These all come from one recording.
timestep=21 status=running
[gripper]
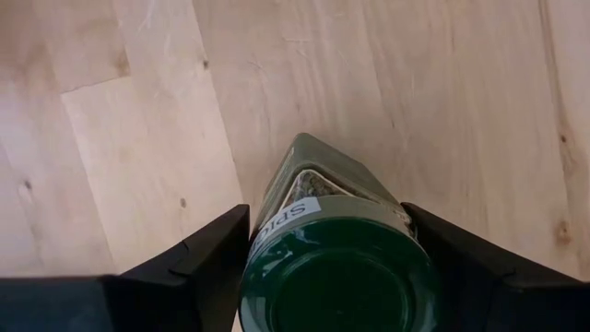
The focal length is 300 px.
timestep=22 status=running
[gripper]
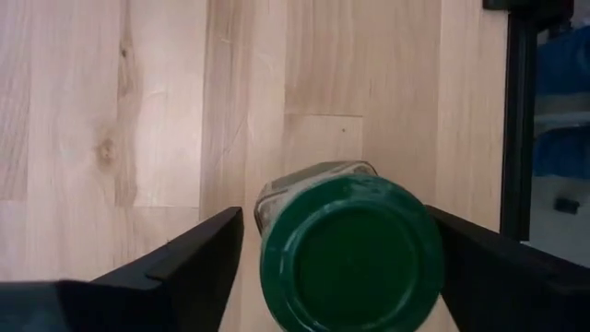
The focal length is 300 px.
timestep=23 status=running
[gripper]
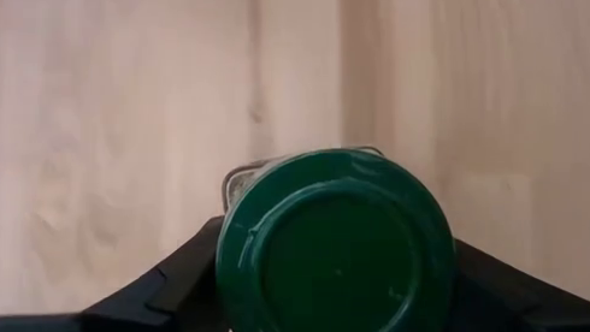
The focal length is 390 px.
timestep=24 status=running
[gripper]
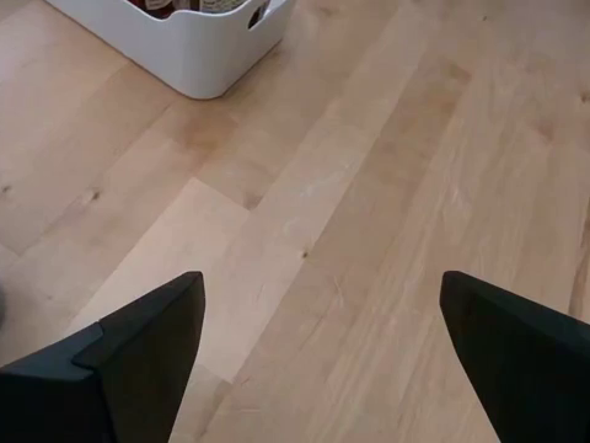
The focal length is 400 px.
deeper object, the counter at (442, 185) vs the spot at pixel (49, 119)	The counter at (442, 185).
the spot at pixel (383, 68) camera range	14.1 inches.
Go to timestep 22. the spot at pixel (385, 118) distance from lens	7.1 inches.
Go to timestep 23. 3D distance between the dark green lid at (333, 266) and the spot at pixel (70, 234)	7.1 inches.
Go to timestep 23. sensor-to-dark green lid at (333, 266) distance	2.9 inches.
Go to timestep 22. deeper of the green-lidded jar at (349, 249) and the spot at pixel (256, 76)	The spot at pixel (256, 76).
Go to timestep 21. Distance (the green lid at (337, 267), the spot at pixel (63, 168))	7.8 inches.
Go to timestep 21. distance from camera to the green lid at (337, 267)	2.5 inches.
